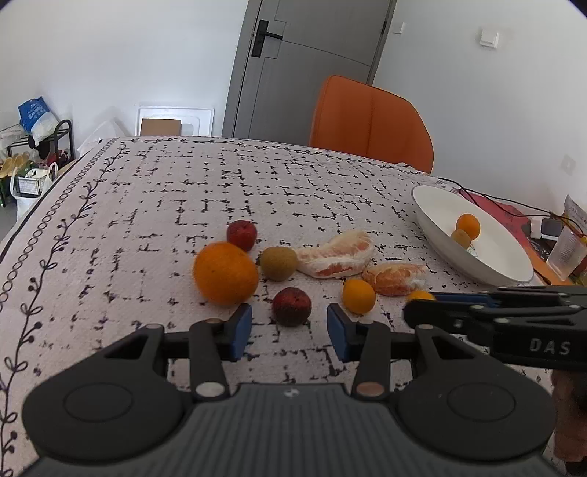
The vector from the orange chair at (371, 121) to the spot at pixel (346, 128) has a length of 131 millimeters.
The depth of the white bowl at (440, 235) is 255 millimeters.
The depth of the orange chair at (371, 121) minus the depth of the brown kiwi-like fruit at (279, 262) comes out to 579 millimeters.
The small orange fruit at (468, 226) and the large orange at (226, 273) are 322 millimeters apart.
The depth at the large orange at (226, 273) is 155 millimeters.
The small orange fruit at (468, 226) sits 314 millimeters from the camera.
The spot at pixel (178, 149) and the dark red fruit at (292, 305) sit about 306 millimeters from each other.
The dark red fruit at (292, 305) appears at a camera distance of 164 millimeters.
